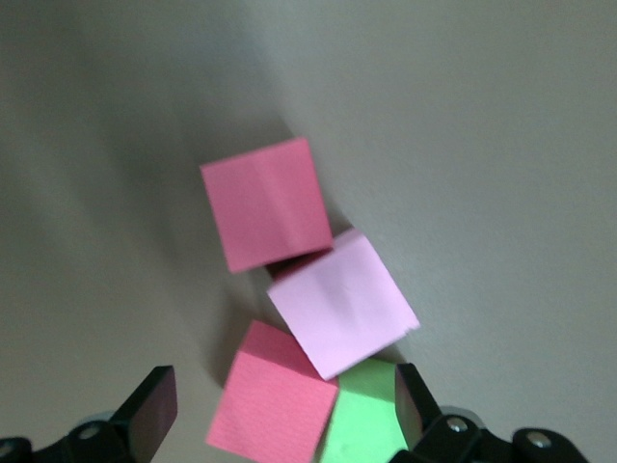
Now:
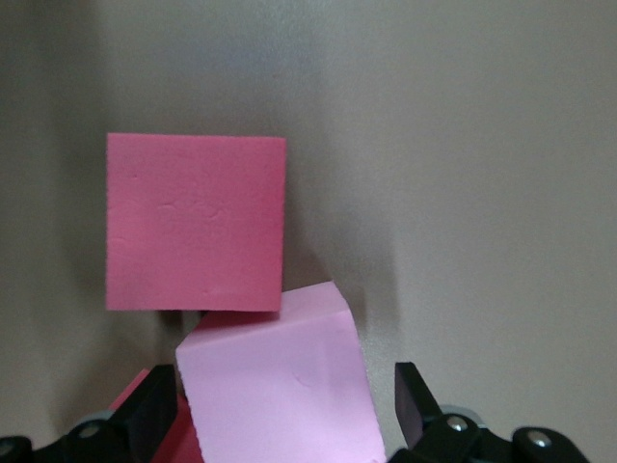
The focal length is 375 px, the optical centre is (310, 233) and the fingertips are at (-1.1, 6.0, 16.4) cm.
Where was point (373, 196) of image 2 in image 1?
[375, 156]
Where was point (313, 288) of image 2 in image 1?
[349, 232]
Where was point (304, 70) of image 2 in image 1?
[302, 84]
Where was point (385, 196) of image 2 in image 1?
[383, 154]
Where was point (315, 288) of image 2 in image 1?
[351, 231]
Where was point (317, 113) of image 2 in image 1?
[319, 110]
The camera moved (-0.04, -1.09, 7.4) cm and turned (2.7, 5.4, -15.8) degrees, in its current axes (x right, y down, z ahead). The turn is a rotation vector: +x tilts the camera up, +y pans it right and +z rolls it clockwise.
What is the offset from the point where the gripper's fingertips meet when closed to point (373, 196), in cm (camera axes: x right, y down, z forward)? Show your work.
Match in image 1: (375, 156)
Lens distortion: small
Corrected for the turn = (375, 156) rotated by (-2.7, -5.4, 15.8) degrees = (355, 190)
Parallax in x = 355 - 373 = -18 px
Pixels from centre = 355 - 310 = 45 px
Depth = (focal length * move right - pixels from centre * move ahead) / parallax = (375 * (-0.04) - 45 * 7.4) / (-18) = (-15 - 333) / (-18) = -348 / (-18) = 19.3 cm
Right of the camera = (x - centre x) * depth / focal length = (373 - 310) * 19.3 / 375 = 3.2 cm
Down from the camera = (y - centre y) * depth / focal length = (196 - 233) * 19.3 / 375 = -1.9 cm
Offset = (right, down, depth) - fingertips = (3.2, -1.9, 19.3) - (-1.1, 6.0, 16.4) = (4.3, -7.9, 2.9) cm
Between the fingers? no
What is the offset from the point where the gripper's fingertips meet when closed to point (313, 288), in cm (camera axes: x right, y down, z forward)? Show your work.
Match in image 1: (349, 232)
Lens distortion: small
Corrected for the turn = (349, 232) rotated by (-2.7, -5.4, 15.8) degrees = (310, 255)
Parallax in y = 255 - 288 = -33 px
Pixels from centre = 255 - 233 = 22 px
Depth = (focal length * move down - pixels from centre * move ahead) / parallax = (375 * (-1.09) - 22 * 7.4) / (-33) = (-408.75 - 162.8) / (-33) = -571.55 / (-33) = 17.3 cm
Right of the camera = (x - centre x) * depth / focal length = (313 - 310) * 17.3 / 375 = 0.1 cm
Down from the camera = (y - centre y) * depth / focal length = (288 - 233) * 17.3 / 375 = 2.5 cm
Offset = (right, down, depth) - fingertips = (0.1, 2.5, 17.3) - (-1.1, 6.0, 16.4) = (1.2, -3.5, 0.9) cm
Between the fingers? no
